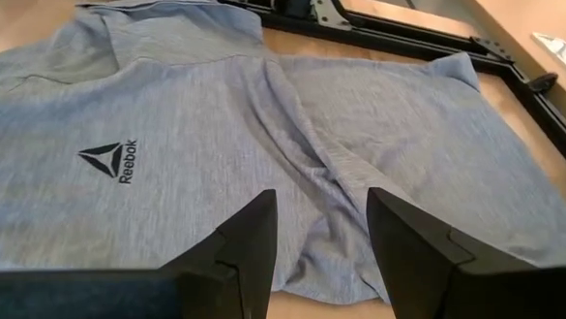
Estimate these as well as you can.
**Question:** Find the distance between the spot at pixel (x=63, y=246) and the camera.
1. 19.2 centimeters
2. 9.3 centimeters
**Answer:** 1

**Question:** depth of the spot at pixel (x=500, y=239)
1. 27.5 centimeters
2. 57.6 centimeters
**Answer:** 1

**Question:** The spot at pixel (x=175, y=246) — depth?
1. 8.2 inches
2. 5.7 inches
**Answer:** 1

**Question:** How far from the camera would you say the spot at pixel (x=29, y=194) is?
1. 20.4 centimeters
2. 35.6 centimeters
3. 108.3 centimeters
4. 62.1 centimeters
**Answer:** 1

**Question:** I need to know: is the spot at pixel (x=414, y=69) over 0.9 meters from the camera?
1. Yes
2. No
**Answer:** 2

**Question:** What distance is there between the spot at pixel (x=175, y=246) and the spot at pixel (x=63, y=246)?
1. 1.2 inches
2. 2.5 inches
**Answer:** 2

